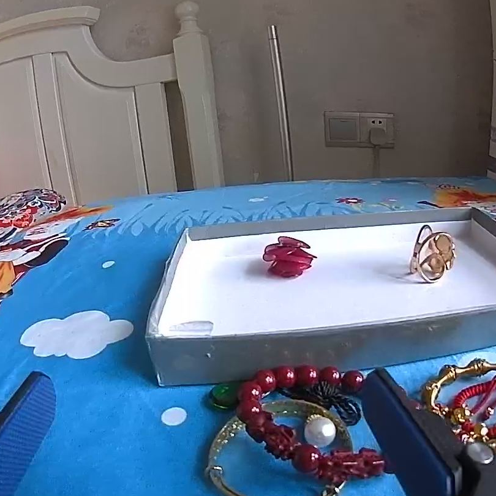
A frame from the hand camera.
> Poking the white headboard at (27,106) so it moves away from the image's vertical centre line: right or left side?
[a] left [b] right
b
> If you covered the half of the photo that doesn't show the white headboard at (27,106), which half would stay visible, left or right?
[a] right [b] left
b
